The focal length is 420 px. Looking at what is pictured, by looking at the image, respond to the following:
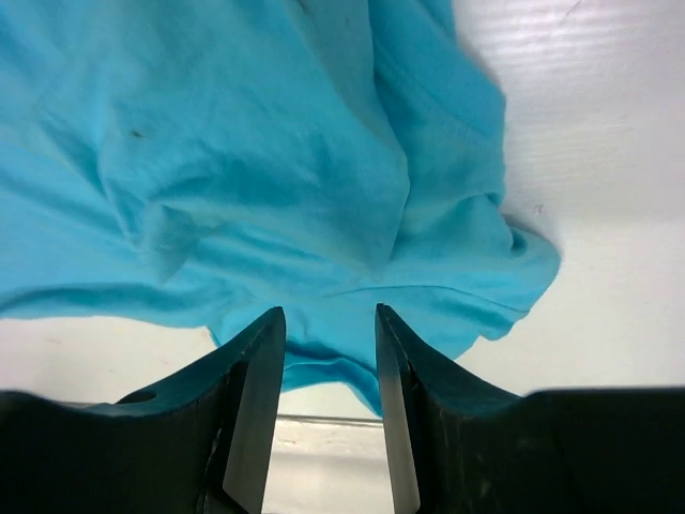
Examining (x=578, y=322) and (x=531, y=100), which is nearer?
(x=531, y=100)

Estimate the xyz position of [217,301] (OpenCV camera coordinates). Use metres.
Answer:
(-0.078, 0.025, 0.259)

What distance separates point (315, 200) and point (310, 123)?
0.031 meters

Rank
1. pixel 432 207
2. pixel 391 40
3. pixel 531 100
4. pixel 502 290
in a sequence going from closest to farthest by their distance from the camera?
pixel 391 40 < pixel 531 100 < pixel 432 207 < pixel 502 290

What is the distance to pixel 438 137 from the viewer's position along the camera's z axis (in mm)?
154

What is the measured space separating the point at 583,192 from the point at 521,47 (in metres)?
0.070

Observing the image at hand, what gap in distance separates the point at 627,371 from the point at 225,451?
0.285m

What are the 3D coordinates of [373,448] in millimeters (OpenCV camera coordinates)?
(29, 193, 433)

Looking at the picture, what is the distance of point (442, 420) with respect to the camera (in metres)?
0.045

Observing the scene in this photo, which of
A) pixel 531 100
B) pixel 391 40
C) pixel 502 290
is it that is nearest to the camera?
pixel 391 40

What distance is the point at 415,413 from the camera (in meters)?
0.067

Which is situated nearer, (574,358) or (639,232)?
(639,232)

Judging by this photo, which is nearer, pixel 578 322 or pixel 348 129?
pixel 348 129

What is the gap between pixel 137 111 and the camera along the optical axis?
0.168 meters

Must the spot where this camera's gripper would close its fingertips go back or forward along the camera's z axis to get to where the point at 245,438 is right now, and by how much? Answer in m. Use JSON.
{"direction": "back", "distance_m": 0.060}

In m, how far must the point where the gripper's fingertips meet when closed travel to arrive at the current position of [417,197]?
0.062

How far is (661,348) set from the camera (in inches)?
9.74

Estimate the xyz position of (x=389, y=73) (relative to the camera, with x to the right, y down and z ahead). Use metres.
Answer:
(0.015, -0.062, 0.140)

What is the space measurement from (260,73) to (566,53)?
10.6cm

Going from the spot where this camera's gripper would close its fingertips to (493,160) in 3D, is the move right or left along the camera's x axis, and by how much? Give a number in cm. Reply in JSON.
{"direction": "right", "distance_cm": 6.0}

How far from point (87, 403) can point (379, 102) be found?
49.0cm

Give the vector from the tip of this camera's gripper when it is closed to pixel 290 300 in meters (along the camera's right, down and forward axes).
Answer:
(-0.027, 0.005, 0.106)

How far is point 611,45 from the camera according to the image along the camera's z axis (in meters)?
0.137

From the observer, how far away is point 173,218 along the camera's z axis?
0.630ft

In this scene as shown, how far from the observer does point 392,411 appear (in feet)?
0.312

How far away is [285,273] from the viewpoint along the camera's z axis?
0.236 metres

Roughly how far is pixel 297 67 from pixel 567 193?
12.3 cm
